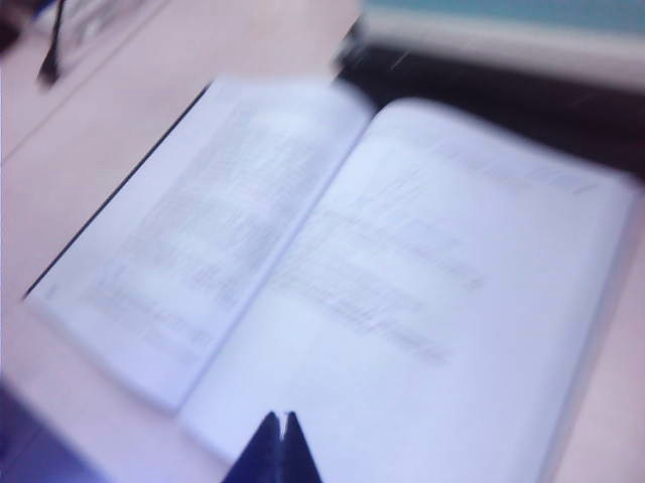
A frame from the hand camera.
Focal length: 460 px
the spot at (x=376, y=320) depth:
0.262m
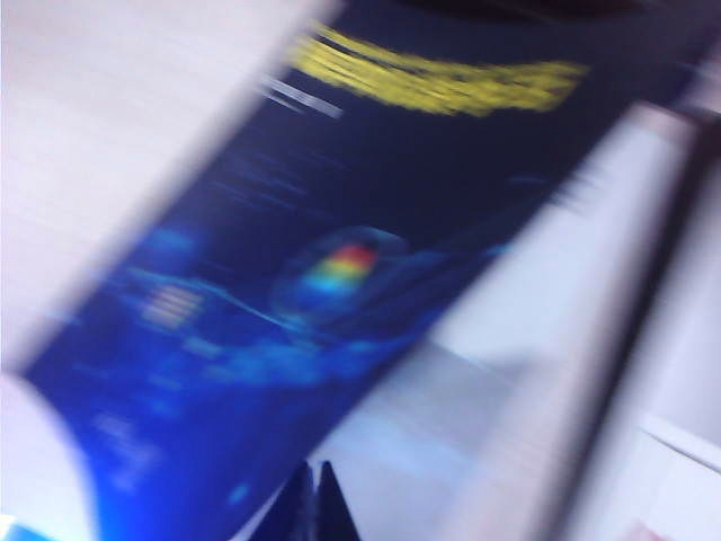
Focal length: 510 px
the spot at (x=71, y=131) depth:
0.283m
